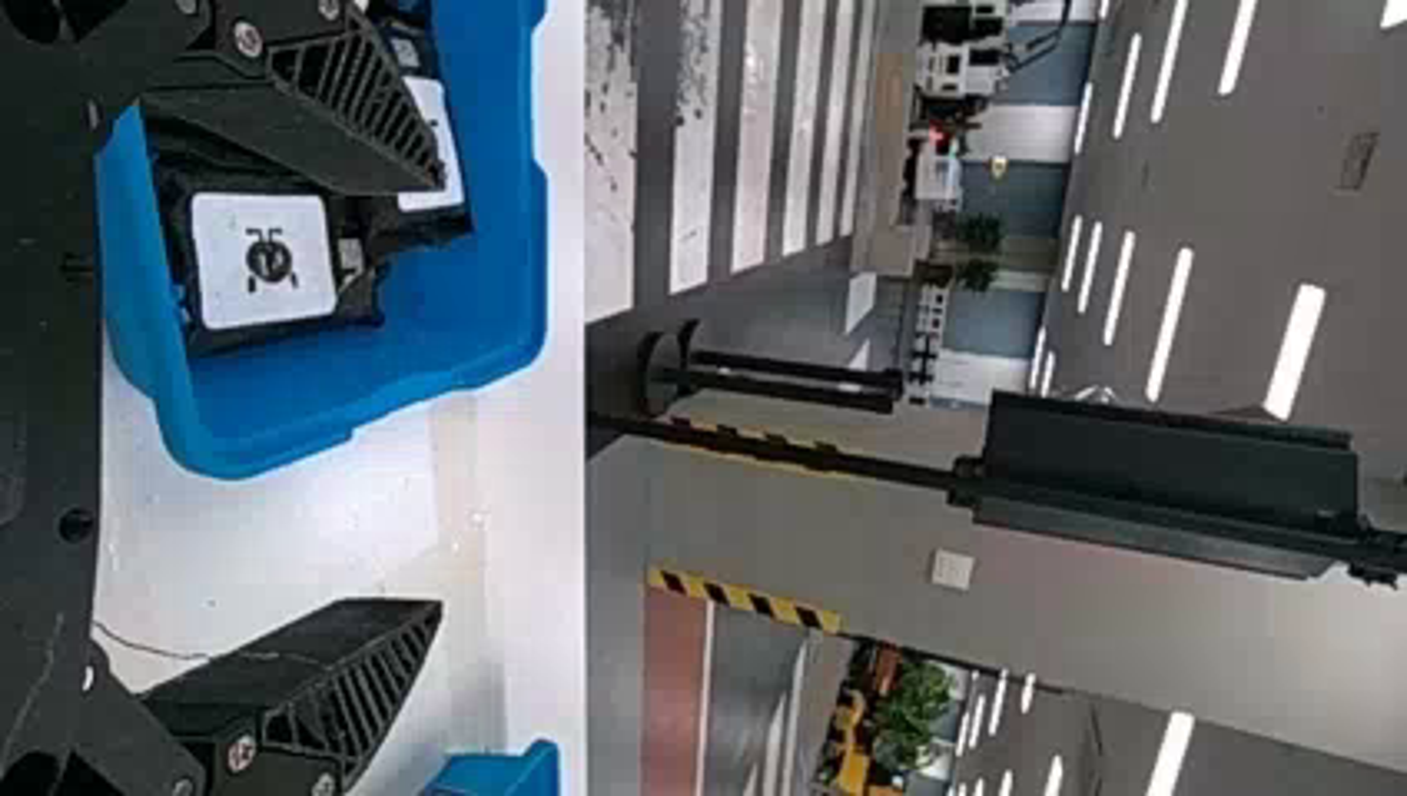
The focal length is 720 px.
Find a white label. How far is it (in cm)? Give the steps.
Location: (260, 233)
Opposite edges: (196, 263), (328, 252)
Size in the image = √((328 − 196)² + (263 − 252)²) = 132 px
Real size ≈ 6.1 cm
Depth = focal length × real size / size in the image = 720 × 6.1 / 132 = 33.3 cm
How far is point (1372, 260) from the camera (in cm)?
307.7
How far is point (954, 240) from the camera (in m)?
12.359
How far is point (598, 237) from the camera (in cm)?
219.2
